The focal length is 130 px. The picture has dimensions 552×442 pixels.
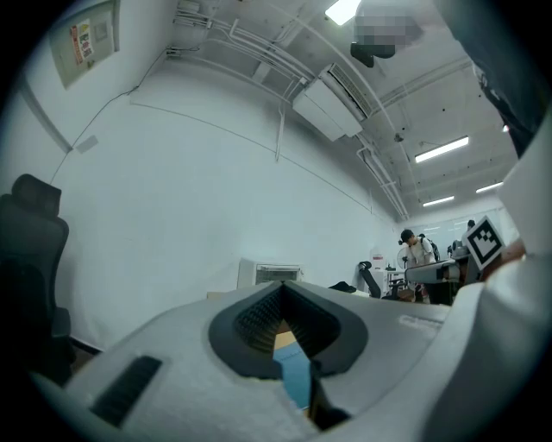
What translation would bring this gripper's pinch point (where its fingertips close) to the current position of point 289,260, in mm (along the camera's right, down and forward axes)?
(89, 332, 1064)

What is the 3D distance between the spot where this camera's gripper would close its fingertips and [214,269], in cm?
89.0

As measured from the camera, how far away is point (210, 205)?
0.875 metres

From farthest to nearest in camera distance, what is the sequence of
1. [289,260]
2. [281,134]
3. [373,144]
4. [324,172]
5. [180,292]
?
[373,144]
[324,172]
[281,134]
[289,260]
[180,292]

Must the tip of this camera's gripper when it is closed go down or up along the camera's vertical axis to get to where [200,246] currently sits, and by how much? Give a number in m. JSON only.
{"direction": "down", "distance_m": 0.134}

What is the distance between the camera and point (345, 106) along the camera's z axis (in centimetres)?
122.3

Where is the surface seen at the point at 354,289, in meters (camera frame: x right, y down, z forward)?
(0.577, 0.539, 0.836)

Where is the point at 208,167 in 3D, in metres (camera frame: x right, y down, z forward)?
(-0.550, -0.405, 0.903)

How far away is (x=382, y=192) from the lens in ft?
12.377

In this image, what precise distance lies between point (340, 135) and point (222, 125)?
5.391ft

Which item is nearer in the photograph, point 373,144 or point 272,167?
point 272,167

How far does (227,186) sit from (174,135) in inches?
24.40

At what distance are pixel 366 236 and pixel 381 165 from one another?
1.405 metres

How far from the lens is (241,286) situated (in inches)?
31.93

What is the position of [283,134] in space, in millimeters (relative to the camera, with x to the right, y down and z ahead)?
(54, -1051, 1449)

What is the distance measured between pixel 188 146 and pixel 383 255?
3.258 m

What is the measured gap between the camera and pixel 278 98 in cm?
146.5

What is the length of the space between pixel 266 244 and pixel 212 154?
0.874 metres

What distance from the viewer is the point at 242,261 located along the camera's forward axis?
87.4 centimetres

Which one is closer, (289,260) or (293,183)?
(289,260)

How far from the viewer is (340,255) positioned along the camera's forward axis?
64.72 inches

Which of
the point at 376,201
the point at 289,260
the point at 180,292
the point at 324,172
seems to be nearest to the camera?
the point at 180,292

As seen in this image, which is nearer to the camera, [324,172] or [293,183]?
[293,183]

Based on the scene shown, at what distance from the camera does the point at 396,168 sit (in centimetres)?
299.9

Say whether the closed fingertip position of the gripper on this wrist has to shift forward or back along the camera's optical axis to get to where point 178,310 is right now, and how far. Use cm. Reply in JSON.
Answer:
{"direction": "back", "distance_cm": 4.8}

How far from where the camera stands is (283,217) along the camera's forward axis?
1.219 m

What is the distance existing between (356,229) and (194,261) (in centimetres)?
230.1
